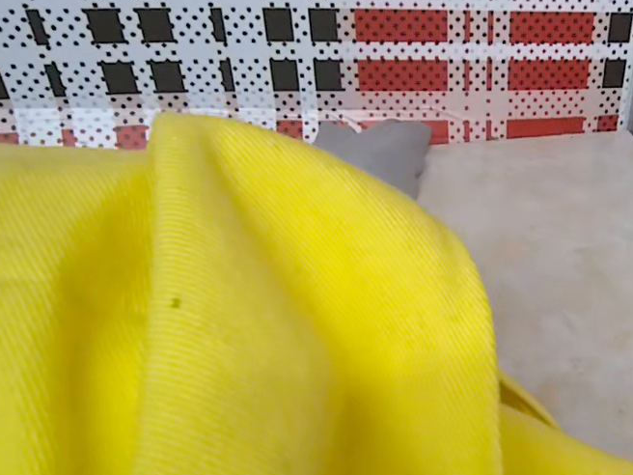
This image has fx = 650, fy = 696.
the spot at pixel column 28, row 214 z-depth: 16.2 cm
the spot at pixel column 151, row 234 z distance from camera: 16.5 cm
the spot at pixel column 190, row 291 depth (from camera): 13.6 cm
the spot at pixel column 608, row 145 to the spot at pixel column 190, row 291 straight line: 40.4 cm
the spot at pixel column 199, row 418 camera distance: 11.9 cm
